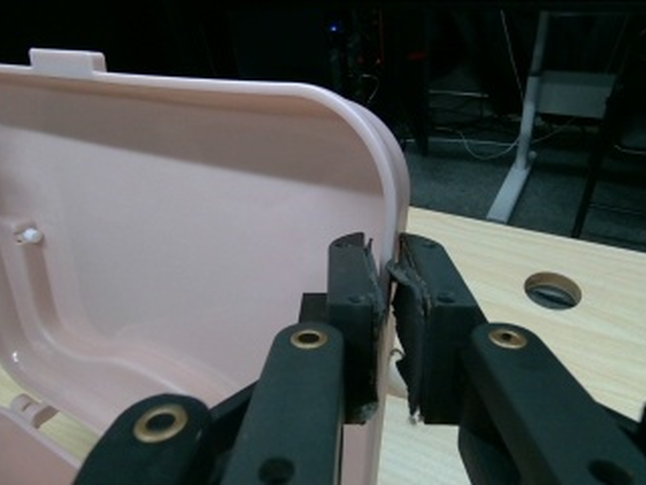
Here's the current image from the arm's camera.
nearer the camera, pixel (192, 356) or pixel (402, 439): Pixel (192, 356).
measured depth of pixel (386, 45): 1827 mm.
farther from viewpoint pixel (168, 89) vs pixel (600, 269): Pixel (600, 269).
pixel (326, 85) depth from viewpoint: 1543 mm.
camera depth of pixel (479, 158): 1764 mm.
